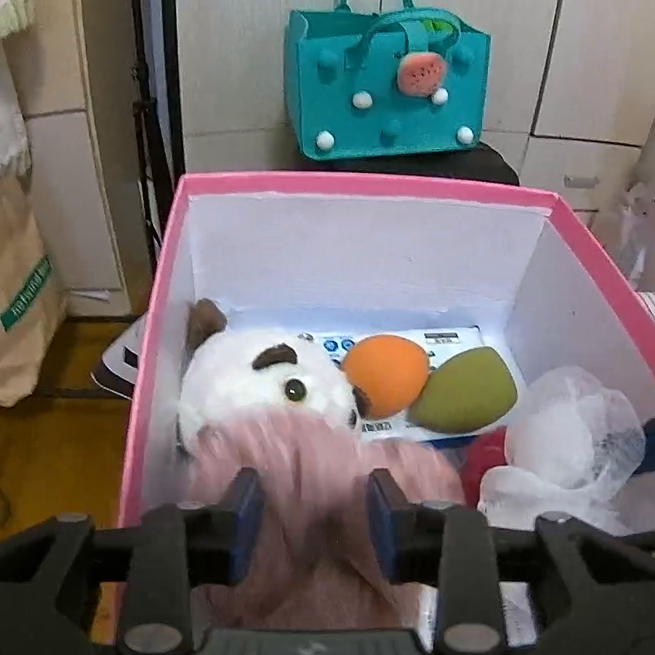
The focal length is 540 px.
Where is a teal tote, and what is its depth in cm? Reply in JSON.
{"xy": [388, 89], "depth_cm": 71.1}
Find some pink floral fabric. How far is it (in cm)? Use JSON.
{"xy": [304, 467], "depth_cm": 16.0}
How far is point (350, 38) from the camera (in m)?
0.640
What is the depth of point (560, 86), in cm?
92.3
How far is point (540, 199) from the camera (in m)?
0.271
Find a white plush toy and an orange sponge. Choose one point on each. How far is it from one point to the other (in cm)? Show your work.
White plush toy: pixel (264, 376), depth ≈ 21.3 cm
Orange sponge: pixel (388, 376), depth ≈ 25.8 cm
Gap in the image plane ≈ 5.5 cm
Depth gap = 25.8 - 21.3 = 4.5 cm
Distance = sqrt(gap in the image plane^2 + depth gap^2) = sqrt(5.5^2 + 4.5^2) = 7.1 cm
